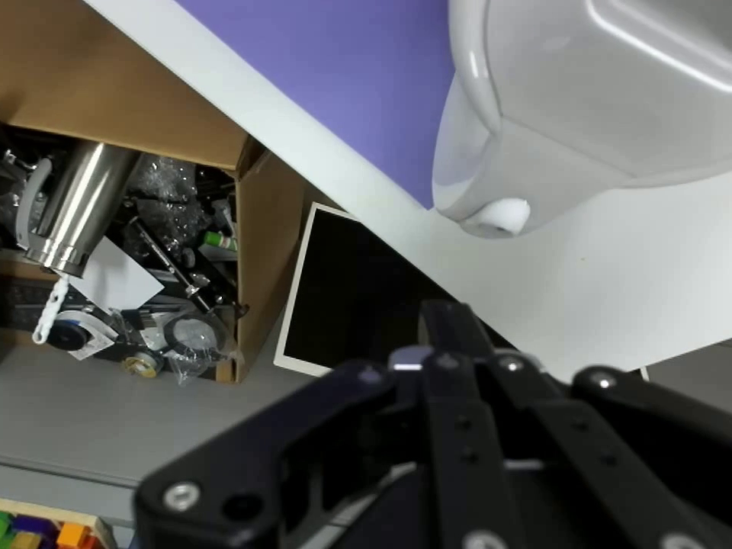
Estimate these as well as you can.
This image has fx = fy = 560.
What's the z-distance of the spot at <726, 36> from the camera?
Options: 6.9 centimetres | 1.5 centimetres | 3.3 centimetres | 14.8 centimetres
14.8 centimetres
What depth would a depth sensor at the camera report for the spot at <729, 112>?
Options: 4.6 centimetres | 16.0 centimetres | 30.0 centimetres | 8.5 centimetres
16.0 centimetres
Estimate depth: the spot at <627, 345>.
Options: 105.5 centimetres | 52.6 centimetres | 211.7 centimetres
52.6 centimetres
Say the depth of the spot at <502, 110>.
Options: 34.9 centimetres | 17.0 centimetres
17.0 centimetres
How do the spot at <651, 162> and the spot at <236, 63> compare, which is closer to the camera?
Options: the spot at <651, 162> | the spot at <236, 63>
the spot at <651, 162>
